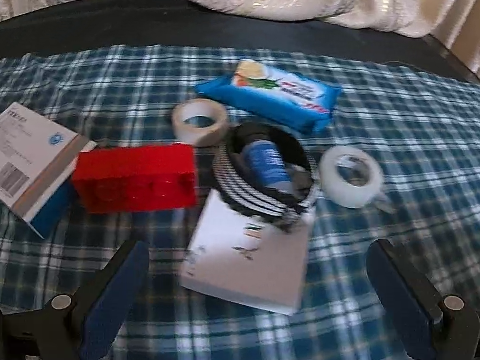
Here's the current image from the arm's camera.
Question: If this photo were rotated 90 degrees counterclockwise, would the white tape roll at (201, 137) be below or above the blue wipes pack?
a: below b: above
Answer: a

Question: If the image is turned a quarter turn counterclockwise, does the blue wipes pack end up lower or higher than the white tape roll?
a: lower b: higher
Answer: b

